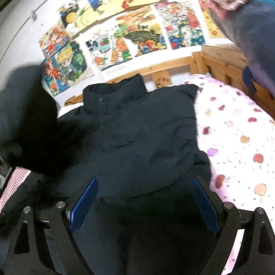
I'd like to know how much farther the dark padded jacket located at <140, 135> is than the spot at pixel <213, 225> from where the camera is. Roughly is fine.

~20 cm

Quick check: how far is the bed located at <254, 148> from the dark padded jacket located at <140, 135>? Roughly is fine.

~21 cm

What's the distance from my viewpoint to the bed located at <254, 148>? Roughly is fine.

~14 cm

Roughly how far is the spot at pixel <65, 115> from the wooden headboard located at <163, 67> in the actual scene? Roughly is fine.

~67 cm

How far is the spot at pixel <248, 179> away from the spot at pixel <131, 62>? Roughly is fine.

~93 cm

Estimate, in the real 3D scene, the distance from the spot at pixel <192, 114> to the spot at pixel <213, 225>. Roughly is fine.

~22 cm

